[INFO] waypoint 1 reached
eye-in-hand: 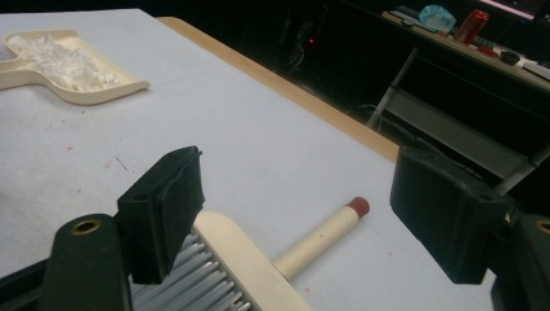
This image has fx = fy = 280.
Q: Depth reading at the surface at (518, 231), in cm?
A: 6.3cm
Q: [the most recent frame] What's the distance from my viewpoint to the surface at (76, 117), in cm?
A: 31.6cm
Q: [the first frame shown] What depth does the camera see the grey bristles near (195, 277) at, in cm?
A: 20.7cm
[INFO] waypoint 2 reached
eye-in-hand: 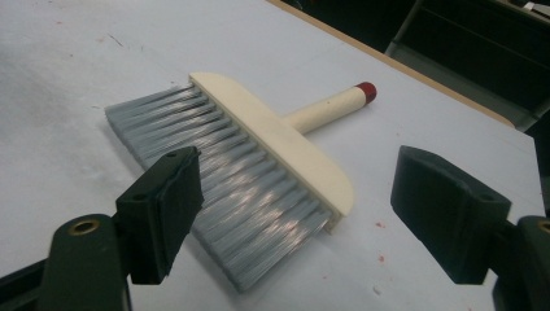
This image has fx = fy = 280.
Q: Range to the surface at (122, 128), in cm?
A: 17.8cm
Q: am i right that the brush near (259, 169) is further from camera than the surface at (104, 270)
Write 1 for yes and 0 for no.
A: 1
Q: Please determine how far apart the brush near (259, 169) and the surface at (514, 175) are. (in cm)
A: 28.5cm
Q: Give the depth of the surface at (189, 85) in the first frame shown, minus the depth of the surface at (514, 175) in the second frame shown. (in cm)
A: 13.9cm
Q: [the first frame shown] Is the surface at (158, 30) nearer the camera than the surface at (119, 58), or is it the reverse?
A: the surface at (119, 58)
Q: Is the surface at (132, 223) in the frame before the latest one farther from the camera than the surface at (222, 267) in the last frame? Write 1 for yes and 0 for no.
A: 0
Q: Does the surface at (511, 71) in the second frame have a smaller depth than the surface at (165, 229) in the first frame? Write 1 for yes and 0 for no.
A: 0
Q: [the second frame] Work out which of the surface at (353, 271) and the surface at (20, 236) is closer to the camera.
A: the surface at (20, 236)
